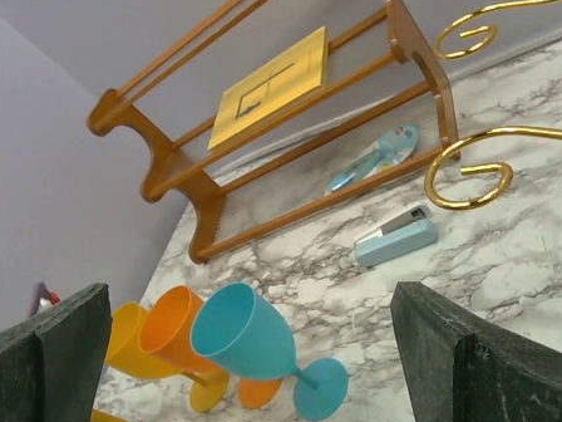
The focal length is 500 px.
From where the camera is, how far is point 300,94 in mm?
679

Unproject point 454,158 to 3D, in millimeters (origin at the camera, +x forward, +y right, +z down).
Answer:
(650, 227, -68)

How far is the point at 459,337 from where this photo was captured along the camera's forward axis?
0.097 meters

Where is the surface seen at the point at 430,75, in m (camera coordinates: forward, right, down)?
(0.680, 0.204, -0.183)

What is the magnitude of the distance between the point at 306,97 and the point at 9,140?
58.0cm

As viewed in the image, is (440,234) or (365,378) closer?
(365,378)

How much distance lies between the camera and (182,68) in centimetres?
93.1

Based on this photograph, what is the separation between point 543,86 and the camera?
632mm

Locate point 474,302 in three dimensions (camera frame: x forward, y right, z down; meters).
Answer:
(0.500, 0.197, 0.093)

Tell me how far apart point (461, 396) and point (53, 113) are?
1031 mm

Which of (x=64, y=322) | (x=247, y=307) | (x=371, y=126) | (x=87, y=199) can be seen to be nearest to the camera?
(x=64, y=322)

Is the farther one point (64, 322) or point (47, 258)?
point (47, 258)

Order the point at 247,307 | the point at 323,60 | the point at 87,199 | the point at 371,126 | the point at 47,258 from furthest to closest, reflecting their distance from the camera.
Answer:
the point at 87,199, the point at 47,258, the point at 371,126, the point at 323,60, the point at 247,307

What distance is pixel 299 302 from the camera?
671 millimetres

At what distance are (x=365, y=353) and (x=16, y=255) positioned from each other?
2.133 feet

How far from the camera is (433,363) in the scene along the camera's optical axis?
4.42 inches

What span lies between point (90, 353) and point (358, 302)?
501 mm

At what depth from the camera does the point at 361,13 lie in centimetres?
75.0

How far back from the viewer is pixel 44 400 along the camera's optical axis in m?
0.100

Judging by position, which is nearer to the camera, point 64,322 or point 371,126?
point 64,322

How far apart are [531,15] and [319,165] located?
1.238 feet

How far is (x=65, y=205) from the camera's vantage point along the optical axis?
95.0 cm

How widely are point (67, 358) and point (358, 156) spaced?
715mm
